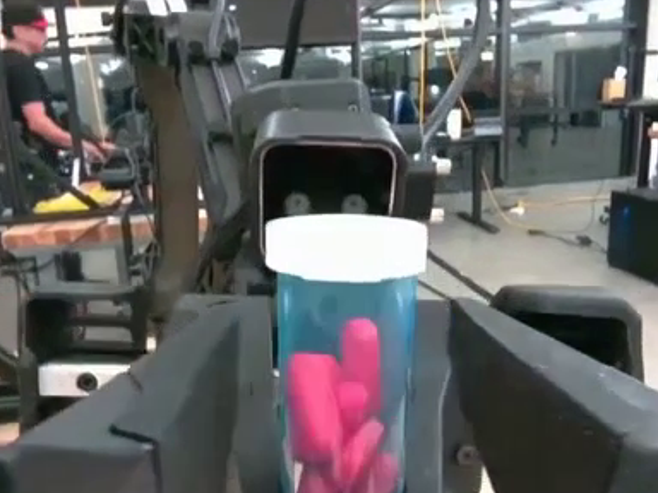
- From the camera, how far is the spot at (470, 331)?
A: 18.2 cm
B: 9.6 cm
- B
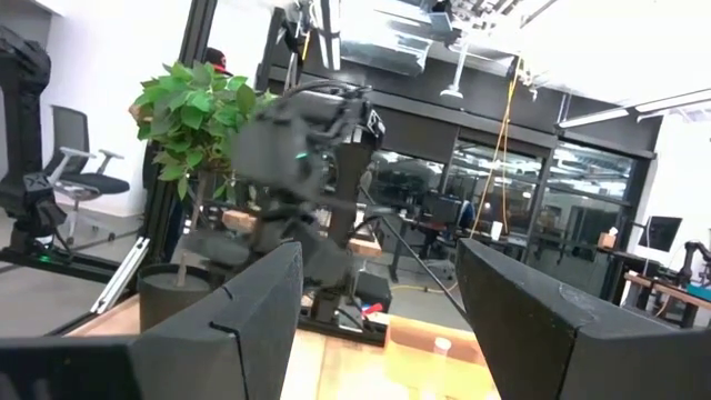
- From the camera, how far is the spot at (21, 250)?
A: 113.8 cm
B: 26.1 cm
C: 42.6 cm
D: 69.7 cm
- D
